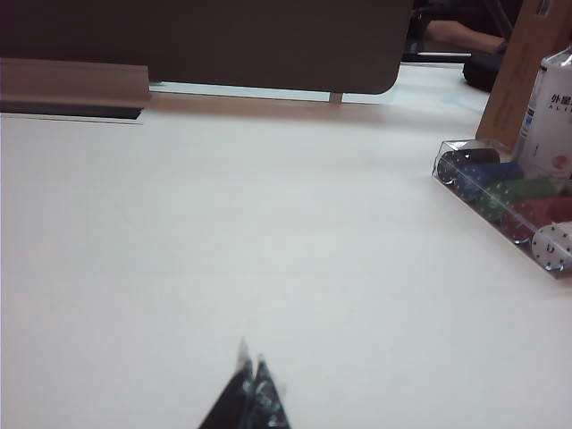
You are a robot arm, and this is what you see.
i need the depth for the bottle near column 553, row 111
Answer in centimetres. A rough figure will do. Maybe 43 centimetres.
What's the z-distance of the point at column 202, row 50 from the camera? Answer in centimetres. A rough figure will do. It's roughly 67 centimetres from the lens.
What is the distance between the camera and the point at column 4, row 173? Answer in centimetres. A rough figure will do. The camera is 44 centimetres from the point at column 4, row 173.
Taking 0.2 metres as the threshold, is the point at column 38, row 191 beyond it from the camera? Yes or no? Yes.
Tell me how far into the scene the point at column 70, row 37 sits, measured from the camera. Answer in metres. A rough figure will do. That's 0.65 metres.
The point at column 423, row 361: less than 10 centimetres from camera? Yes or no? No.
